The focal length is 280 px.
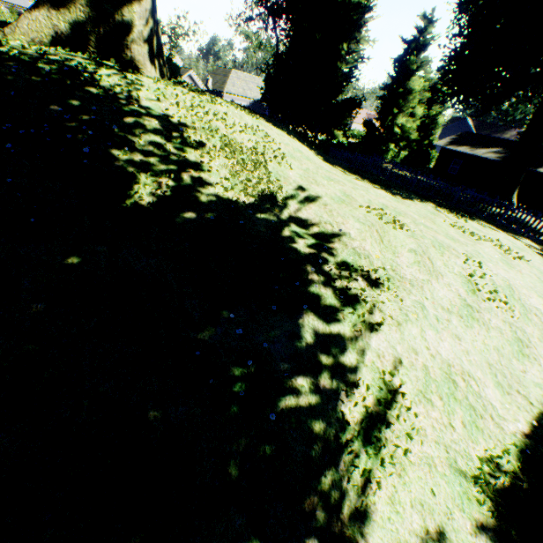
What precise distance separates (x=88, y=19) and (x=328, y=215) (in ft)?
28.2

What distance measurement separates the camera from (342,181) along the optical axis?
9.98m

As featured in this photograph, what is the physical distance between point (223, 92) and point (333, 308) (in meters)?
62.5

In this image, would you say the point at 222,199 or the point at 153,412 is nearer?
the point at 153,412

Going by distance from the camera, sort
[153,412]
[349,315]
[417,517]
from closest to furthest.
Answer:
1. [153,412]
2. [417,517]
3. [349,315]

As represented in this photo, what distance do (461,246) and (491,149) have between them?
107ft

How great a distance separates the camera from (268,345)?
4.35m

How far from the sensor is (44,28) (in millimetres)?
7391

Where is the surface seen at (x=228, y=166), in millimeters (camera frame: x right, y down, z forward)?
(-1104, -2707, 7147)

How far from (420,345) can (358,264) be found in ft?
6.37

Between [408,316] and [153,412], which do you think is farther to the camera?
[408,316]

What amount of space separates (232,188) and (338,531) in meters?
6.25

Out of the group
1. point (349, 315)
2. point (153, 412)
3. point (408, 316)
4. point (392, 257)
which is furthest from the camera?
point (392, 257)

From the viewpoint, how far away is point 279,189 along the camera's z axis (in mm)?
7328

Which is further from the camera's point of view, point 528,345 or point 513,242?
point 513,242

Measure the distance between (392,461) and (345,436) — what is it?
0.78m

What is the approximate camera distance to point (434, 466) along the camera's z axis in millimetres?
4028

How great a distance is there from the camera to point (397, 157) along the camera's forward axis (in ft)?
126

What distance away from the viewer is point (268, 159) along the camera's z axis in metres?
8.38

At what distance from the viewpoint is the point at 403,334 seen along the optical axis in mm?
5196

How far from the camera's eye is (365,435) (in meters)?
3.99

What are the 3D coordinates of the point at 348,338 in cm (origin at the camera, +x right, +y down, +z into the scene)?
(130, 111, 480)

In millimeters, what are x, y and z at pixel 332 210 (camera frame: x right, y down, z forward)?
(1541, -1577, 7129)
